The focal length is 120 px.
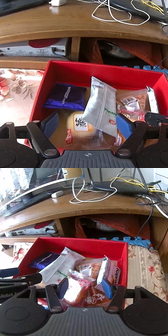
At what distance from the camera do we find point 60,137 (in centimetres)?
19.6

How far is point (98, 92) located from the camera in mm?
244

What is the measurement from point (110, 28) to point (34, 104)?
0.737 feet

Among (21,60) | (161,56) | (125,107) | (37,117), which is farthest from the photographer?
(161,56)

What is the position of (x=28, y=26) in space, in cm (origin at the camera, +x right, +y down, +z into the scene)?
(-13.3, -13.6, 25.2)

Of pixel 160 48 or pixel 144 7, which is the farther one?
pixel 160 48

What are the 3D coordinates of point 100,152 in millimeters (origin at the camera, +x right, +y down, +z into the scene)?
(9, 37, 60)

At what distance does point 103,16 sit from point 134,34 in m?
0.106

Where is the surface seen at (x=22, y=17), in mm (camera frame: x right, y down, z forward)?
(-183, -199, 299)

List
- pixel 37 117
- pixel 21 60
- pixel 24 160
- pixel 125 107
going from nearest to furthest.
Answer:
1. pixel 24 160
2. pixel 37 117
3. pixel 125 107
4. pixel 21 60

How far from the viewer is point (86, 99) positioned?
27.4 centimetres

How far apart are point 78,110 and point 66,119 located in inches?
1.06

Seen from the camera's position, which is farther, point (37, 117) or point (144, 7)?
point (144, 7)

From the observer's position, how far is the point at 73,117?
8.40 inches

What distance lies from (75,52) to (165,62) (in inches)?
16.47

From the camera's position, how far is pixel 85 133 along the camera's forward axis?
194mm

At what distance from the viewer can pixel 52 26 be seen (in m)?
0.251

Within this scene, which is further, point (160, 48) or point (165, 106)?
point (160, 48)

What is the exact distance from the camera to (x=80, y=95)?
0.258 m

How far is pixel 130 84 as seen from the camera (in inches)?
11.89

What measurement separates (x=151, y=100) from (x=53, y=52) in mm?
263

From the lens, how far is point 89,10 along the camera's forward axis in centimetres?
34.6

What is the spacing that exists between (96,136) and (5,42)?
275mm
